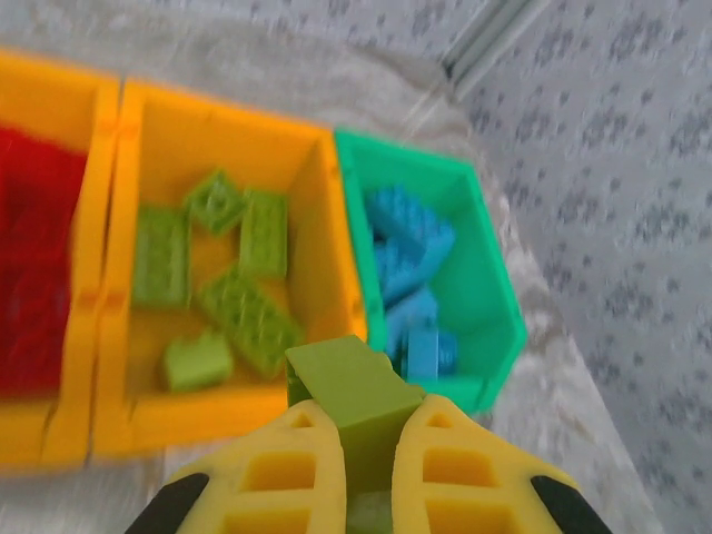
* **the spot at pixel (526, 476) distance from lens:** 6.3 cm.
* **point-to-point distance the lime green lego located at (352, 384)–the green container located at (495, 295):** 22.7 cm.
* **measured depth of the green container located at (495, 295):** 29.8 cm.
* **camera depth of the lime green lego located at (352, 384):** 9.2 cm.
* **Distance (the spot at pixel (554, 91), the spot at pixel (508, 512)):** 54.1 cm.
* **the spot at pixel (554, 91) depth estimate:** 50.0 cm.
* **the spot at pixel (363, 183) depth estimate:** 31.8 cm.
